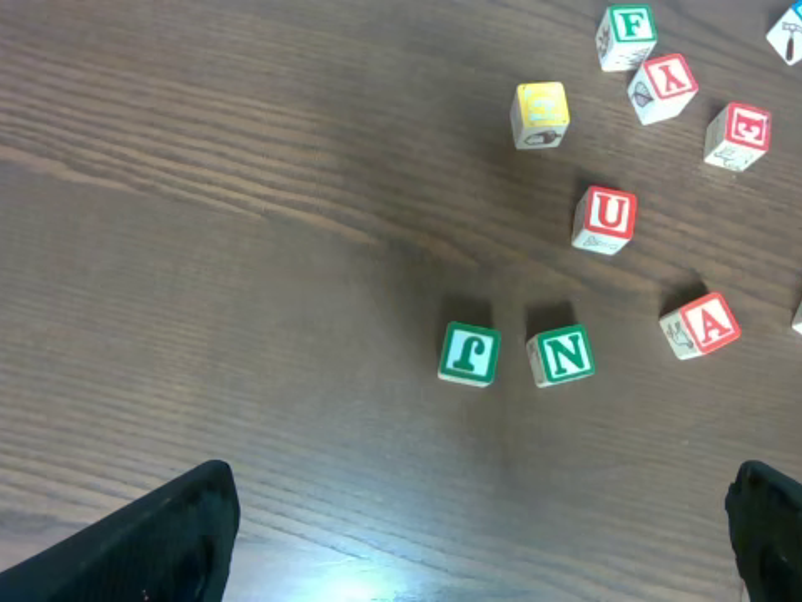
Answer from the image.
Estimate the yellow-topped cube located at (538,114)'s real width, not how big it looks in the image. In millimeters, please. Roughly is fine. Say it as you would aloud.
thirty-seven millimetres
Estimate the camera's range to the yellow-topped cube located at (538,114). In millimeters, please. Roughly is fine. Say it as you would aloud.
three hundred forty-six millimetres
